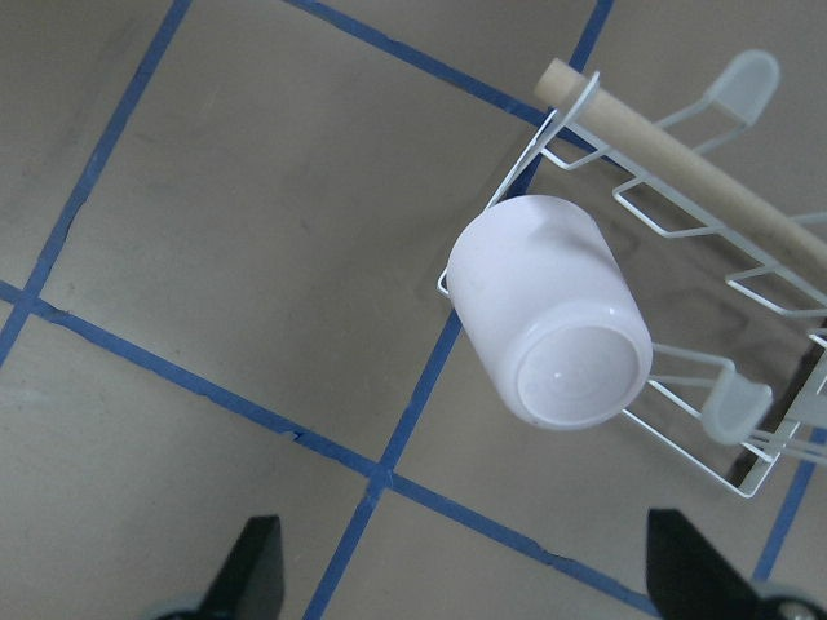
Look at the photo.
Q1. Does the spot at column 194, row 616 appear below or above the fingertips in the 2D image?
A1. Below.

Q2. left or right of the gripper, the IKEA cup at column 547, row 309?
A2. Right.

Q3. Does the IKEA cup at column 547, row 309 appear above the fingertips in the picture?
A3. Yes.

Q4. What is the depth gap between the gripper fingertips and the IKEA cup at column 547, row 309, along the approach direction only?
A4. Around 5.8 centimeters.

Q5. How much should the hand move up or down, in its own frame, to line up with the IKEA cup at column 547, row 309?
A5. Up by 5.2 centimeters.

